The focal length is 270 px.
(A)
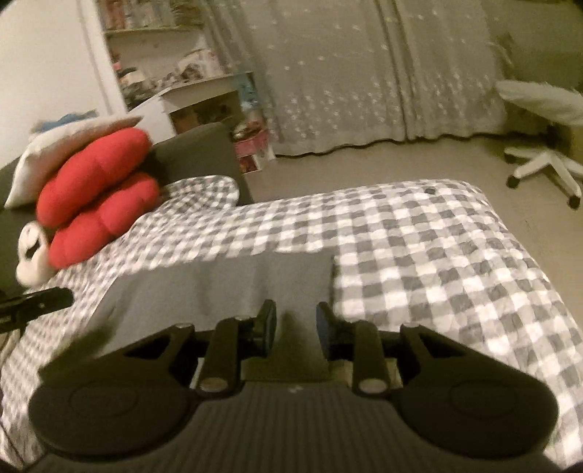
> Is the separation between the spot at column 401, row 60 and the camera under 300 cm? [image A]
Yes
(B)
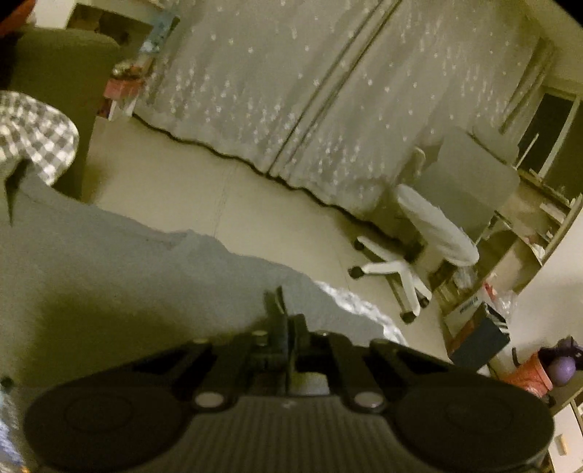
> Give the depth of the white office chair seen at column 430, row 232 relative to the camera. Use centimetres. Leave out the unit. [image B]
101.6
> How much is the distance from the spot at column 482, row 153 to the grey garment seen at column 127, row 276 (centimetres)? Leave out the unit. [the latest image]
164.1
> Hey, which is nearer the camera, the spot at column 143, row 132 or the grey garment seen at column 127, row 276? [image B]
grey garment seen at column 127, row 276
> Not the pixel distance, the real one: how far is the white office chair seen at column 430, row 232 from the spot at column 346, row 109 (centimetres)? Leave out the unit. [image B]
87.7
